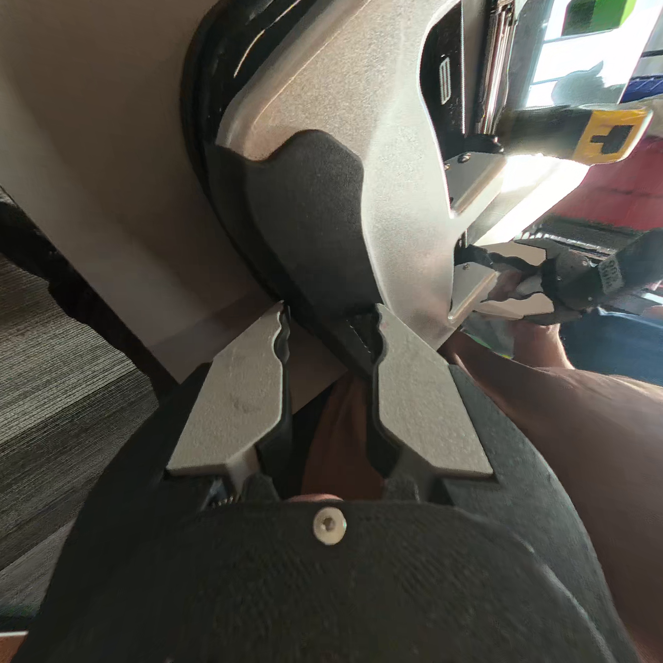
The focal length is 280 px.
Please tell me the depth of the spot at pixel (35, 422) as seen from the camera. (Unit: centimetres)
approx. 82.9cm
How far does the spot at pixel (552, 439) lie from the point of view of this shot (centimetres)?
approx. 25.9cm
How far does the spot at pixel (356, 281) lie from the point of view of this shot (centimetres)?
approx. 12.2cm
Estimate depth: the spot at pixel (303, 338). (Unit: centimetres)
approx. 22.9cm
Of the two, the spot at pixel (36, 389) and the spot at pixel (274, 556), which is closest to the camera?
the spot at pixel (274, 556)
